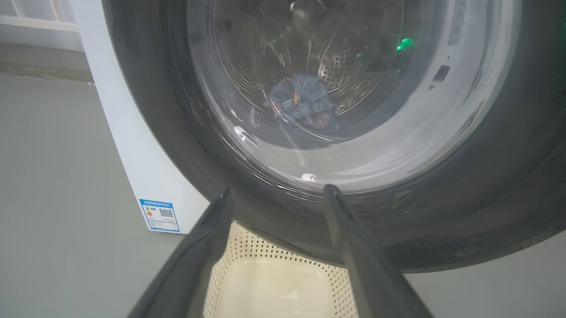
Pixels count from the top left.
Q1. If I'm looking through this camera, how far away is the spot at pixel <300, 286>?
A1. 496 mm

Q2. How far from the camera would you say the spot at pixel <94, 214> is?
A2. 537 mm

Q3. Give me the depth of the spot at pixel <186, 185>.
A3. 418 mm

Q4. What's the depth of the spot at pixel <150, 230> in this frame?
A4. 514 mm

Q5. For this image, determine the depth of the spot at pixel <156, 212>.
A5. 471 mm

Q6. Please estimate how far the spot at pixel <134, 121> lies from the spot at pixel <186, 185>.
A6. 144 mm

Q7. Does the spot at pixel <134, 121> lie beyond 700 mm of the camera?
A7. No

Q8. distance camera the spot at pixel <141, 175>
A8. 403 mm

